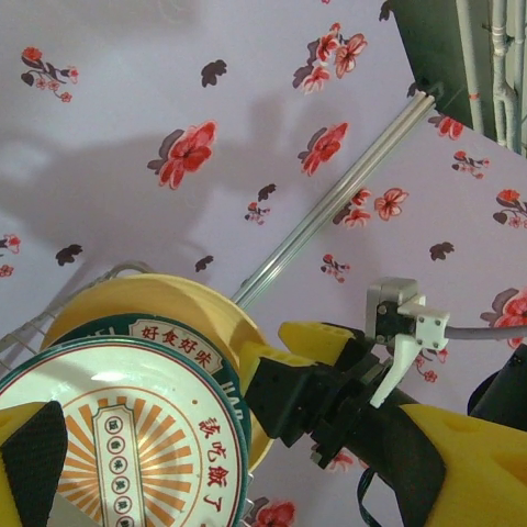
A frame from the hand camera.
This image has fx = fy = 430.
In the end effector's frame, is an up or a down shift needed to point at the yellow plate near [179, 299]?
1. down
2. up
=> 1
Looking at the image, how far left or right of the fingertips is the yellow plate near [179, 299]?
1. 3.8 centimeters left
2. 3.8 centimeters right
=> 1
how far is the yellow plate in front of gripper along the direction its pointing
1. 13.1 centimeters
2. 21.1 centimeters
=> 2
